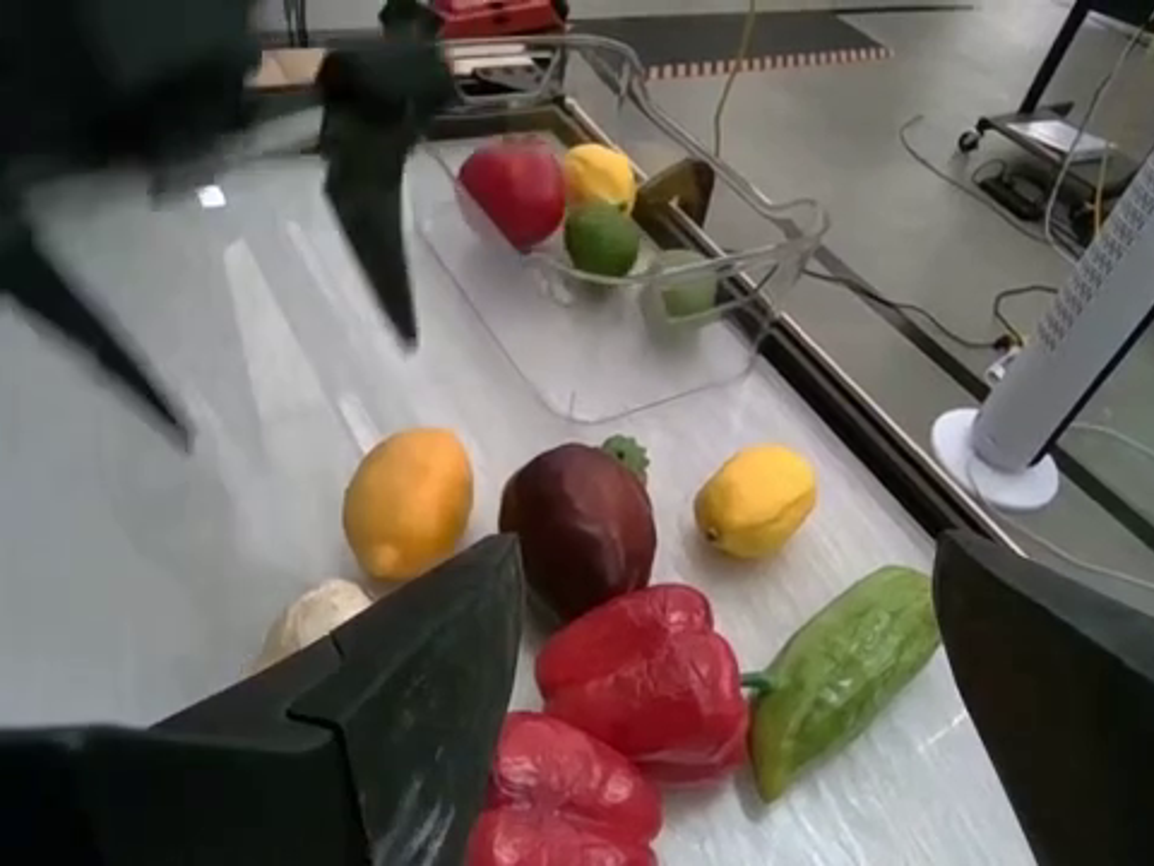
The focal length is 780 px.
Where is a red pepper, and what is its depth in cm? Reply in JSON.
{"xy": [638, 665], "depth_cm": 28.8}
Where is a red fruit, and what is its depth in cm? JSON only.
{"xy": [510, 171], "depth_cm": 49.3}
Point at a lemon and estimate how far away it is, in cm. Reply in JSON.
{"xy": [756, 501], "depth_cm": 37.6}
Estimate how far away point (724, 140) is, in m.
2.942
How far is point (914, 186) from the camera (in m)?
2.938
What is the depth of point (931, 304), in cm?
236.6
